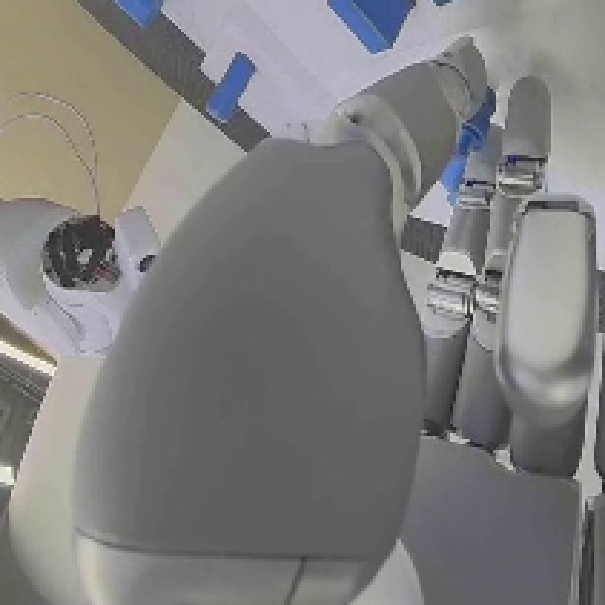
[request] At what distance from the camera does the surface at (x=199, y=84) appear?
(a) 0.466 m
(b) 0.225 m
[reply] a
[request] From where this photo was taken, how far away is the surface at (x=488, y=4)?
(a) 0.046 m
(b) 0.084 m
(c) 0.026 m
[reply] b
[request] Please tell me the depth of the surface at (x=399, y=38) as seen from the camera.
(a) 0.122 m
(b) 0.086 m
[reply] a
[request] Which object lies further away from the lens, the surface at (x=130, y=101) or the surface at (x=592, y=55)?
(a) the surface at (x=592, y=55)
(b) the surface at (x=130, y=101)
[reply] b
[request] depth from camera for the surface at (x=130, y=153)
(a) 1.590 m
(b) 3.729 m
(c) 2.435 m
(d) 5.711 m
[reply] a
[request] So how far away from us is the surface at (x=75, y=50) in this picture?
(a) 0.281 m
(b) 1.225 m
(c) 0.586 m
(d) 2.559 m
[reply] b
[request] If I drew a straight line from the surface at (x=592, y=55) to the surface at (x=130, y=153), how long would it be?
(a) 1.786 m
(b) 3.633 m
(c) 0.878 m
(d) 7.392 m
[reply] a
